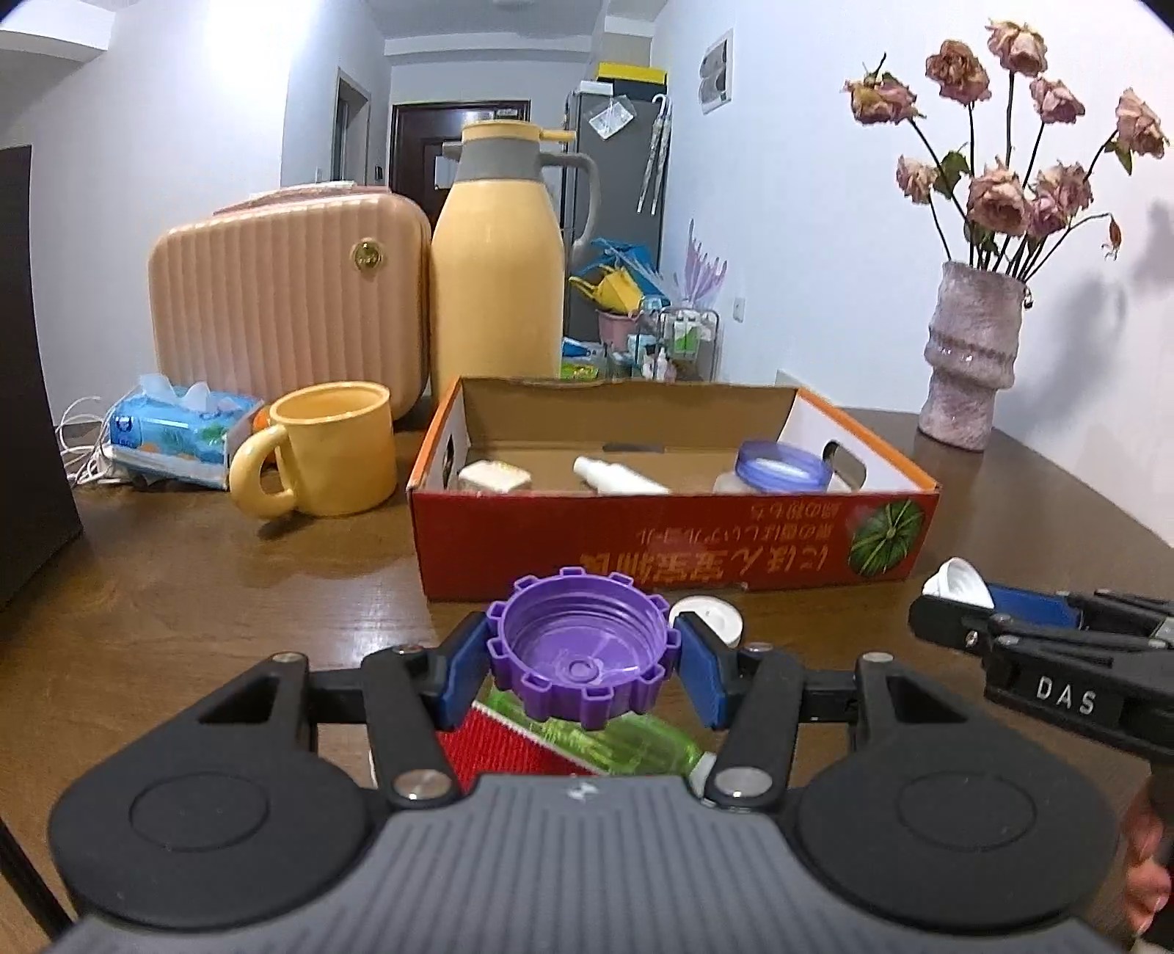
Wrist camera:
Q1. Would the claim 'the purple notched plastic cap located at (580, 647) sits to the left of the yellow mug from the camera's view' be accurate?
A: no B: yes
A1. A

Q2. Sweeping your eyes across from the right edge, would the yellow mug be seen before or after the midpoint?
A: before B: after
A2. B

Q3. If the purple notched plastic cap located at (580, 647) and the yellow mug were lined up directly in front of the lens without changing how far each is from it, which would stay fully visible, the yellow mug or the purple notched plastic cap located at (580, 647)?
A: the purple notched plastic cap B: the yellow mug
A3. A

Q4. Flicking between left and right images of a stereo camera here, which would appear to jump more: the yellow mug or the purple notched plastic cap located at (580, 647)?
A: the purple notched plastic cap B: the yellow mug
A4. A

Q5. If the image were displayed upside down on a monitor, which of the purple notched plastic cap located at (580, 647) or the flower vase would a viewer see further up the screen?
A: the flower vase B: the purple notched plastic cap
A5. B

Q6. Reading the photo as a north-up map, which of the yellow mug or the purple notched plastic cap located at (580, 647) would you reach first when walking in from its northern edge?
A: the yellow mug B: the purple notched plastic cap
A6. A

